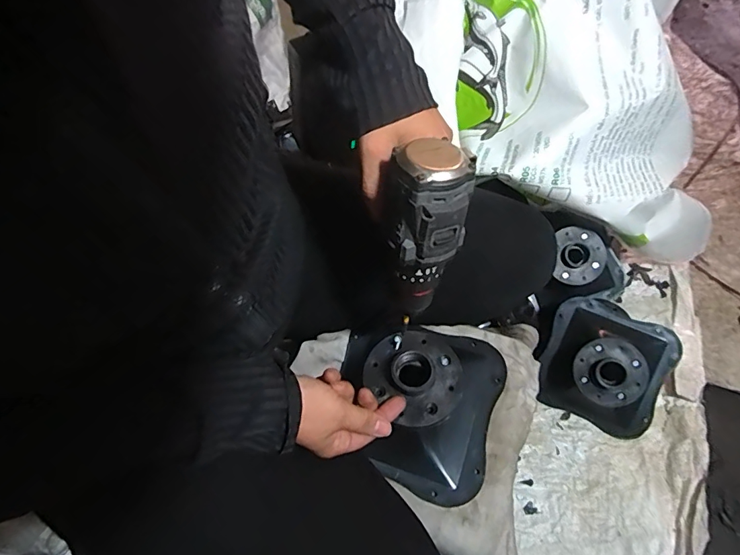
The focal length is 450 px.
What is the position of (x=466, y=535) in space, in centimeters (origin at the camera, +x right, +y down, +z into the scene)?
(9.2, 24.5, 43.0)

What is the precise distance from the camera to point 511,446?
482mm

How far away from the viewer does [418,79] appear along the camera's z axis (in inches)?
13.21

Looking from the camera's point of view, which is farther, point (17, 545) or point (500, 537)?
point (17, 545)

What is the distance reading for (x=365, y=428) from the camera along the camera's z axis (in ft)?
1.260

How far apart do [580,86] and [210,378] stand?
24.64 inches

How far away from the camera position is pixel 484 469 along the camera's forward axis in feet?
1.499

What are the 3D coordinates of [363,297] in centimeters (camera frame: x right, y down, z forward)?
(-0.7, 2.1, 47.9)

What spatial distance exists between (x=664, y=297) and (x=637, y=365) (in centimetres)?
26.3

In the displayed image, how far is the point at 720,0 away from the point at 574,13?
117.5cm

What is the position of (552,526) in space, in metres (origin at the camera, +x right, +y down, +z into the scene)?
(0.262, 0.358, 0.649)

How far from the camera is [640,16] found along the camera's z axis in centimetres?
63.4

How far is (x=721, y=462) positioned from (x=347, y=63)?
30.80 inches

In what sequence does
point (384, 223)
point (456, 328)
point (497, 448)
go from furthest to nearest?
1. point (456, 328)
2. point (497, 448)
3. point (384, 223)

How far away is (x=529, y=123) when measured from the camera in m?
0.680

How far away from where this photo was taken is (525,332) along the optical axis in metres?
0.560

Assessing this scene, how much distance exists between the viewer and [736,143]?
103.7 cm

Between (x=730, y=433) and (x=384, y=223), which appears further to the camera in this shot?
(x=730, y=433)

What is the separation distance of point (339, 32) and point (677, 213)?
2.327ft

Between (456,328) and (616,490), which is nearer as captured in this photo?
(456,328)

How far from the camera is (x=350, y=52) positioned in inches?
12.78

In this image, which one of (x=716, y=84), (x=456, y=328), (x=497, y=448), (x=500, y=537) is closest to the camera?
(x=500, y=537)

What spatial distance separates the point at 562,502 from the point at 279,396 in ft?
1.763
